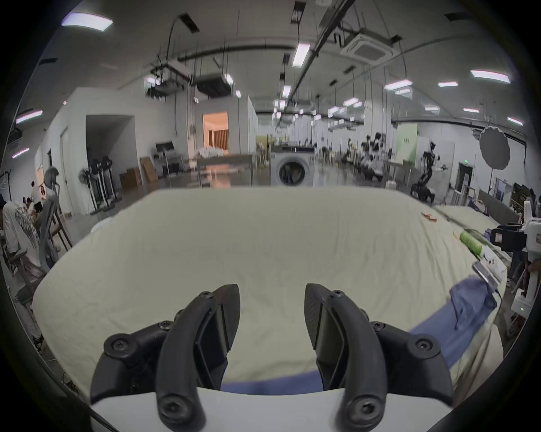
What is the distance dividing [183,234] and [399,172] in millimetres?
6774

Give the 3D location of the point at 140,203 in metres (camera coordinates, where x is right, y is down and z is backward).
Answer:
(-0.811, -0.082, -0.773)

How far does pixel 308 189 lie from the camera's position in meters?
1.000

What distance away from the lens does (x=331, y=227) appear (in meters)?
0.551

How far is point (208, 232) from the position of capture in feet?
1.684

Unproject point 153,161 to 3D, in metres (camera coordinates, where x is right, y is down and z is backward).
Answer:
(-4.228, -1.992, -4.498)

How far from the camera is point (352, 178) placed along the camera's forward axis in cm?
462.3

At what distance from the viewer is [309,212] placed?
0.670 metres

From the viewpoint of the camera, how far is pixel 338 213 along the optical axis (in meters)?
0.663

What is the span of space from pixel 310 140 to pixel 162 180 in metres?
6.664

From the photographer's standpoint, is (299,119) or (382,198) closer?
(382,198)

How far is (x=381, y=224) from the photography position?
56.6cm

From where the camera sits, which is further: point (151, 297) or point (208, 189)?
point (208, 189)

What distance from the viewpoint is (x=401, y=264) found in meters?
0.346

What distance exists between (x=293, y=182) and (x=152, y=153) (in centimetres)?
533.9

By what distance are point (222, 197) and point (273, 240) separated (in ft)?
1.608

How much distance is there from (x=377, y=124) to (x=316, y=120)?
9.636ft

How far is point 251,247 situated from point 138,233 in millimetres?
464

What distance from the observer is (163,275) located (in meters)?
0.320

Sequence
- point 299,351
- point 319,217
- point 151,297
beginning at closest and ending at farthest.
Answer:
point 299,351, point 151,297, point 319,217

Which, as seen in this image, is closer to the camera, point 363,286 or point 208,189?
point 363,286

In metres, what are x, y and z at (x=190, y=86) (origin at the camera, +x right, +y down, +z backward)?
(-3.232, -5.270, -4.478)

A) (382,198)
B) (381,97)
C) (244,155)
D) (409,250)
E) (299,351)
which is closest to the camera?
(299,351)
